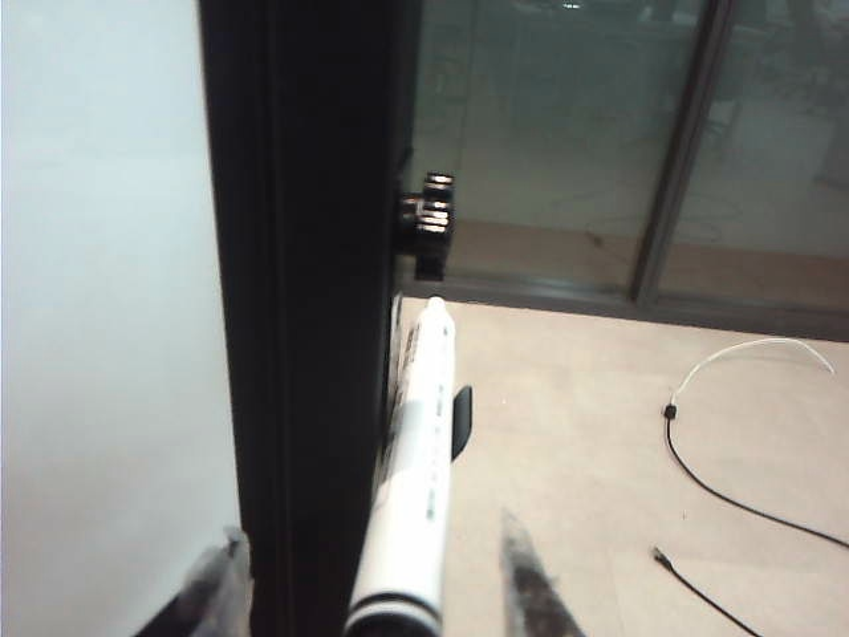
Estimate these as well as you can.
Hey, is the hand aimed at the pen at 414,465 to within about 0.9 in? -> Yes
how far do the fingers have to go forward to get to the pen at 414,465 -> 0.027 m
